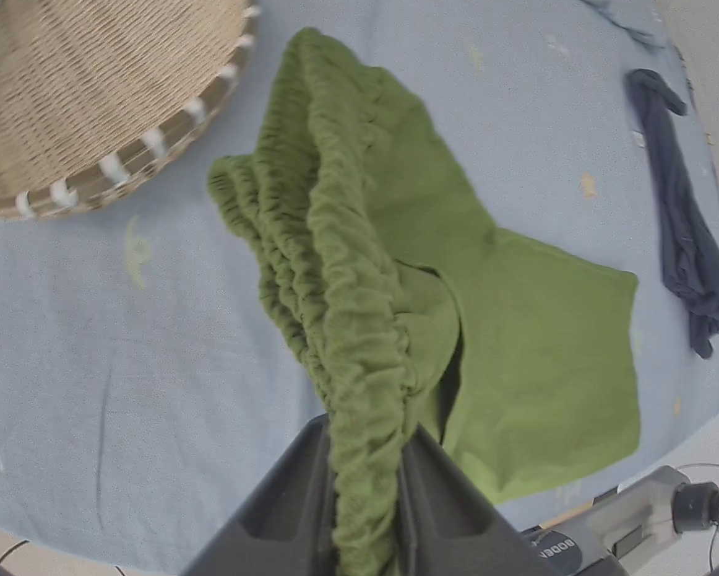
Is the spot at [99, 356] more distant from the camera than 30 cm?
nope

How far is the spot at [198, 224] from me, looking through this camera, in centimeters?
about 22.4 cm

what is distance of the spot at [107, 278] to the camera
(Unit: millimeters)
about 202 mm

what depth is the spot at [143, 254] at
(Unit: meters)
about 0.211 m

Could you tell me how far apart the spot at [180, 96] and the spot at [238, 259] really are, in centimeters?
about 14.4 cm

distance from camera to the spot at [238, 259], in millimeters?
about 232 mm

